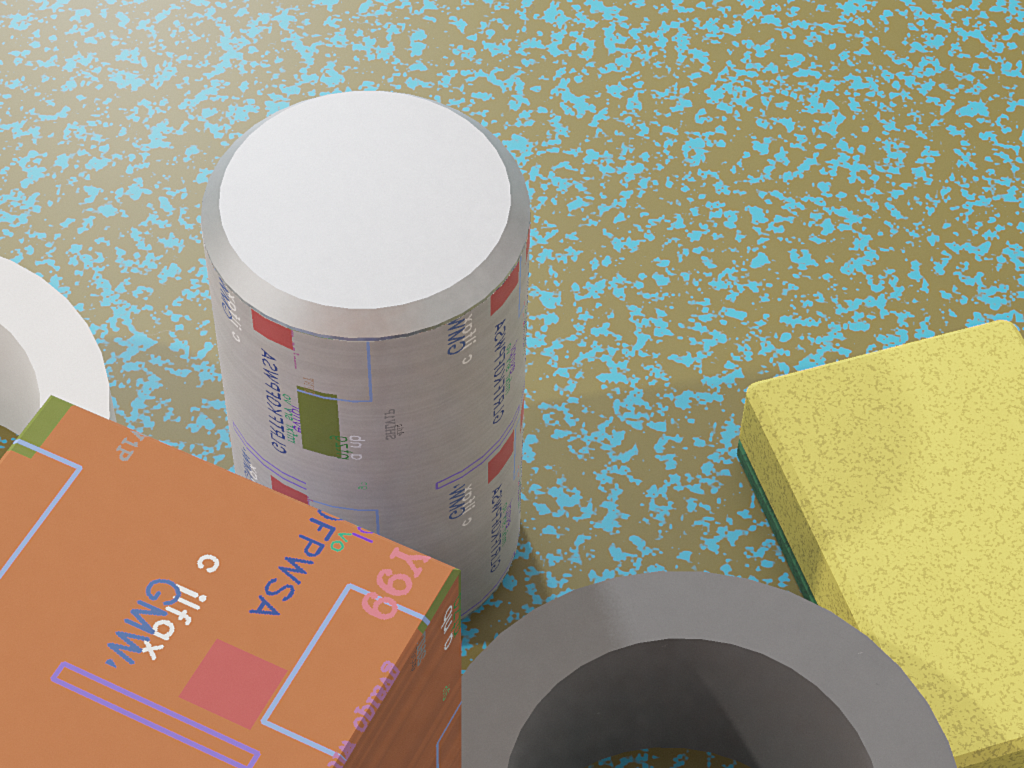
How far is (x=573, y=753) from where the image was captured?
20.01 inches

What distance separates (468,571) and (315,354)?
9.3 cm

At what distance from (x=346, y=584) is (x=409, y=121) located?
0.669 feet

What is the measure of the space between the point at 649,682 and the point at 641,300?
13.5 centimetres

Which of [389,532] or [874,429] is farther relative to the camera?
[874,429]

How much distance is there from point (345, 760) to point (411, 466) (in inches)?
8.30

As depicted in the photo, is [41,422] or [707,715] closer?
[41,422]

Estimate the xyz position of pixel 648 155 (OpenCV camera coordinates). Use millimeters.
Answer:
(38, -63, 631)

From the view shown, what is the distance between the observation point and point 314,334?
0.441m

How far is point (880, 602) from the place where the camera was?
1.680 feet

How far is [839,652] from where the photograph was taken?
0.481 metres

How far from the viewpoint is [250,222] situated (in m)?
0.452

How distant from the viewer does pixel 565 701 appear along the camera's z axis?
485 mm

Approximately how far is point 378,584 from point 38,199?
0.362 metres

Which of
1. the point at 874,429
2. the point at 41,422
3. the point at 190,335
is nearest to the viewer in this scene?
the point at 41,422

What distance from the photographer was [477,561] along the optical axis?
1.707 feet

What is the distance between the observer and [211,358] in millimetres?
586

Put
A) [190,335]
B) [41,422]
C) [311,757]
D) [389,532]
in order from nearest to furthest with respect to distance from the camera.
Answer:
[311,757] → [41,422] → [389,532] → [190,335]

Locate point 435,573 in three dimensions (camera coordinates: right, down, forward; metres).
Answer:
(-0.009, 0.023, 0.282)

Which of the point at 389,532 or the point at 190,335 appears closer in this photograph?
the point at 389,532

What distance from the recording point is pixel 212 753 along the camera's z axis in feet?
0.876

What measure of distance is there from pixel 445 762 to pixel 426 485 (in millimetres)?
172

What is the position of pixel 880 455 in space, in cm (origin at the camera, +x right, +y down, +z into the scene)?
(8.6, 1.7, 53.7)
